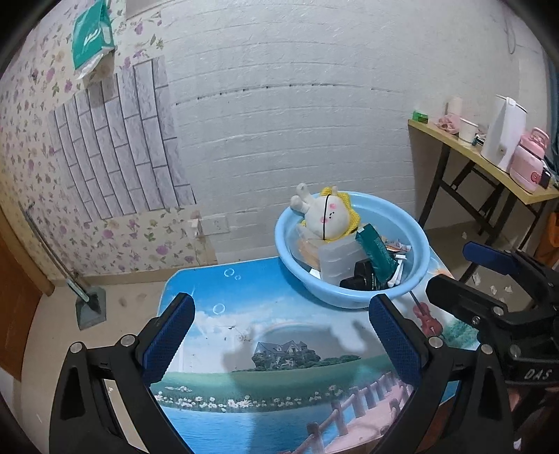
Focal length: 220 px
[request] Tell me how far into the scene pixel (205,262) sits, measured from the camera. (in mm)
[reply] Approximately 1019 millimeters.
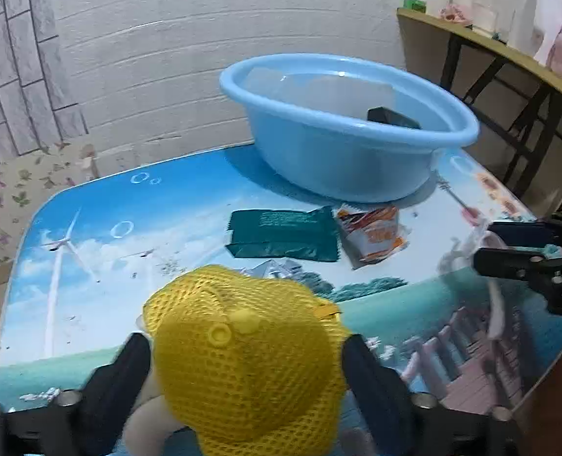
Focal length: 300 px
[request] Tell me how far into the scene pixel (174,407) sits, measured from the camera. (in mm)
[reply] Approximately 100 millimeters.
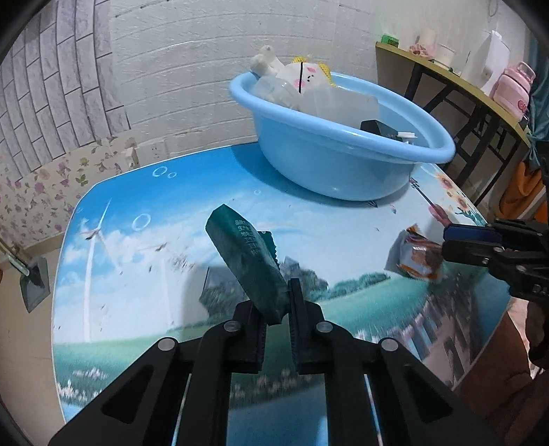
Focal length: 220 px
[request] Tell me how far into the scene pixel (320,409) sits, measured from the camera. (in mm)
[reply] Approximately 96 millimeters.
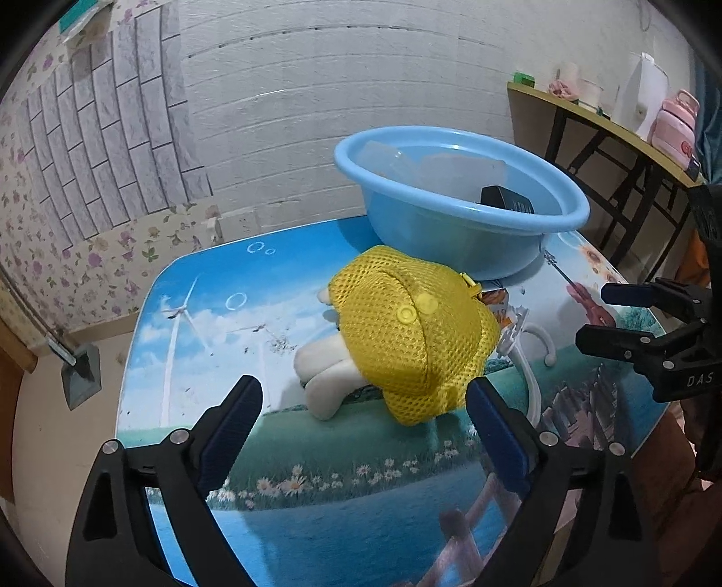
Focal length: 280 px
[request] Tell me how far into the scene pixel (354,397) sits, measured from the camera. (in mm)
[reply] Approximately 173 millimeters.
